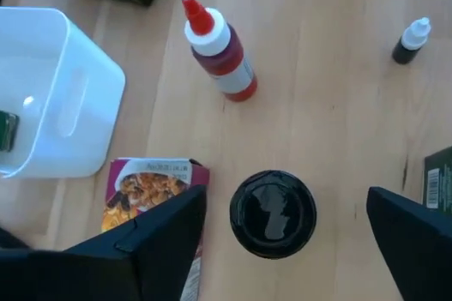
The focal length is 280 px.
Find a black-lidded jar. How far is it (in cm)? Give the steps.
Pixel: (273, 207)
Opposite edges: (273, 171), (273, 258)
Apparent size = 258 - 171 = 87 px
True size ≈ 4.3 cm
Depth = focal length · true size / apparent size = 280 · 4.3 / 87 = 13.8 cm
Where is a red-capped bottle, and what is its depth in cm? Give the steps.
Pixel: (218, 51)
Opposite edges: (195, 57), (237, 36)
Apparent size = √((237 - 195)² + (57 - 36)²) = 47 px
True size ≈ 3.3 cm
Depth = focal length · true size / apparent size = 280 · 3.3 / 47 = 19.7 cm
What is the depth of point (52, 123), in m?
0.214
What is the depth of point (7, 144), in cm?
29.5
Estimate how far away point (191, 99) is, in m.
0.277
